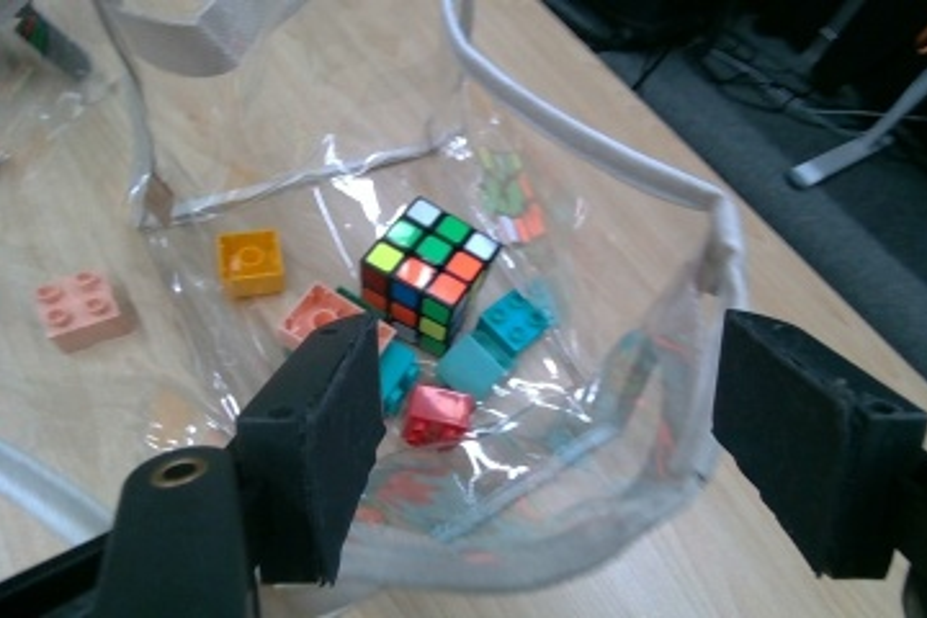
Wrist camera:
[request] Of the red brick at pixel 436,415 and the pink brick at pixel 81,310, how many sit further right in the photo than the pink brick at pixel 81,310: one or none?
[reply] One
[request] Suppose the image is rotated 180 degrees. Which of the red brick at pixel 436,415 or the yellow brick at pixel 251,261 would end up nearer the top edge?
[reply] The red brick
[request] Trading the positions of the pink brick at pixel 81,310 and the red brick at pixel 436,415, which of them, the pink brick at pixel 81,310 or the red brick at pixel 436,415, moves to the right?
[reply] The pink brick
